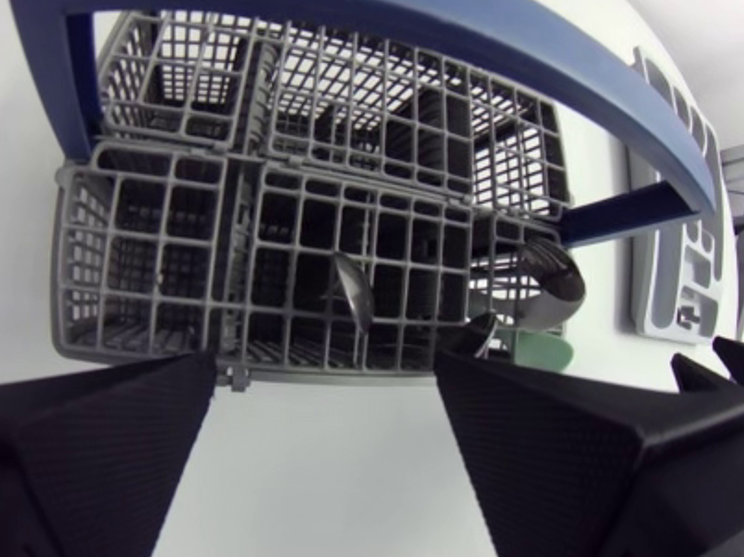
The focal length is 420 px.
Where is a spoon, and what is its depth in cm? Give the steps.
Position in the image: (352, 287)
Opposite edges: (344, 254), (369, 326)
Apparent span = √((369 - 344)² + (326 - 254)²) = 76 px
Real span ≈ 2.6 cm
Depth = focal length · real span / apparent span = 420 · 2.6 / 76 = 14.4 cm
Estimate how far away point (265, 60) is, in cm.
15.2
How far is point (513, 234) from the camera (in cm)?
17.7
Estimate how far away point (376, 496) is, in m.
0.27
